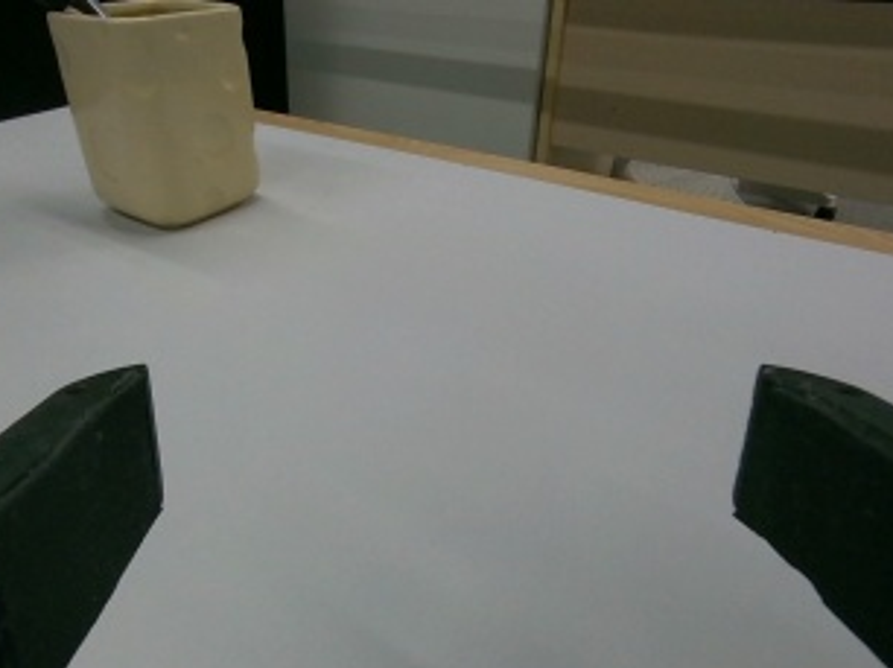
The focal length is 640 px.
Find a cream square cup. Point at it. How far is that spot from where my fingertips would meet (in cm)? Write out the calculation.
Where the fingertips would meet: pixel (439, 398), depth ≈ 11.2 cm
Cream square cup: pixel (153, 62), depth ≈ 31.0 cm
Forward = object depth - fingertip depth = 31.0 - 11.2 = 19.8 cm
Right of the fingertips ≈ -12.5 cm
Down from the fingertips ≈ -15.1 cm
Total distance = √(forward² + right² + down²) = √(19.8² + (-12.5)² + (-15.1)²) = 27.9 cm
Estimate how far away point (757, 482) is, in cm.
8.9
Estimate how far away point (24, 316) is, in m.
0.285
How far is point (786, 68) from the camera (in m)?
1.168
